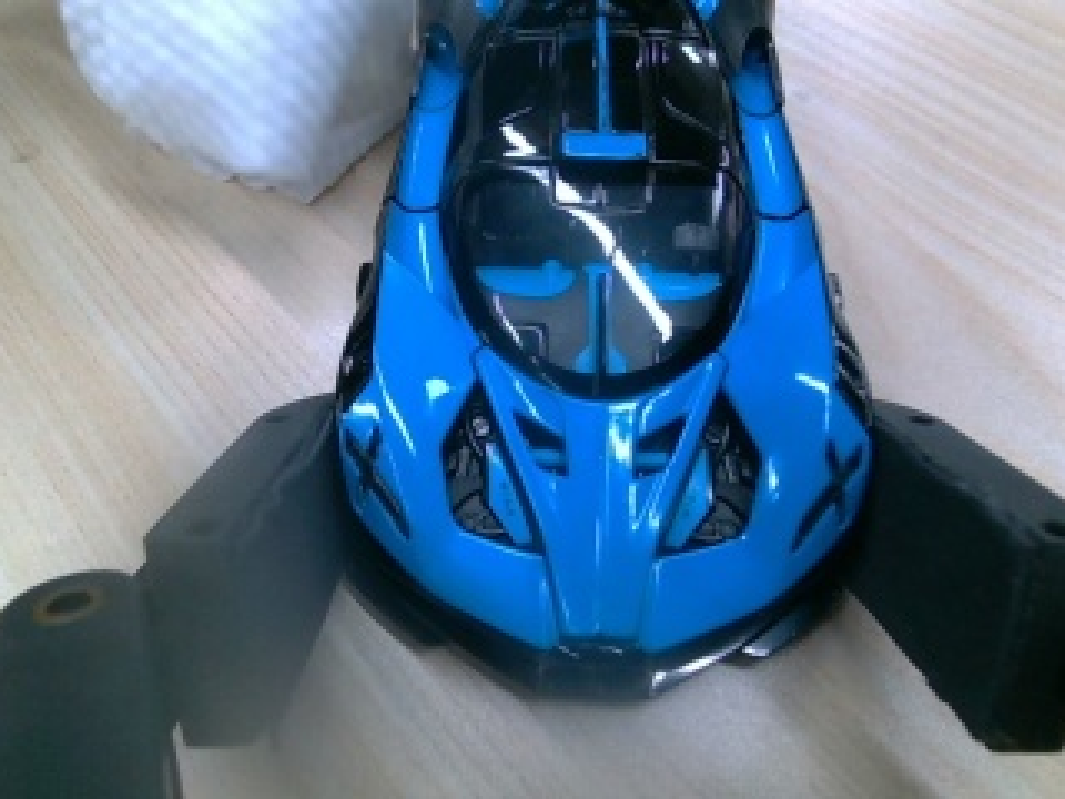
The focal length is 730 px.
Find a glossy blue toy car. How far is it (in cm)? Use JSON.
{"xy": [600, 391], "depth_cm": 7.8}
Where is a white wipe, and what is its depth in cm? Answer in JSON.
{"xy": [264, 84], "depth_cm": 11.9}
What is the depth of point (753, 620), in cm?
7.5
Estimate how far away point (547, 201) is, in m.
0.084
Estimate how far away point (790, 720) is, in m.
0.092
